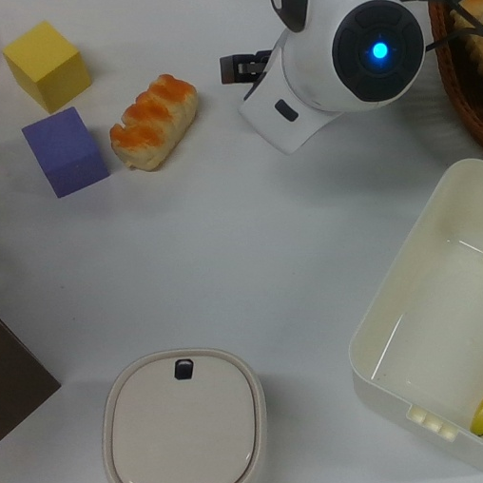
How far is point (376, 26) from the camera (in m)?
0.59
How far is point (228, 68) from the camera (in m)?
0.84
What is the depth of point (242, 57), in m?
0.82
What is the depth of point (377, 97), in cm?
61.7
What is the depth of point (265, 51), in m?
0.85
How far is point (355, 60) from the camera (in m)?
0.60
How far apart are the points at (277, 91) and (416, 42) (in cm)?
16.4
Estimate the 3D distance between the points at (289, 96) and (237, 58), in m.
0.12
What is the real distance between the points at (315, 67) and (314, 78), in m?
0.01
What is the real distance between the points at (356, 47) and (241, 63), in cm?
25.0
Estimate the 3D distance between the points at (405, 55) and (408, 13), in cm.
2.9
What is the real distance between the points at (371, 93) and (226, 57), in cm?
28.1
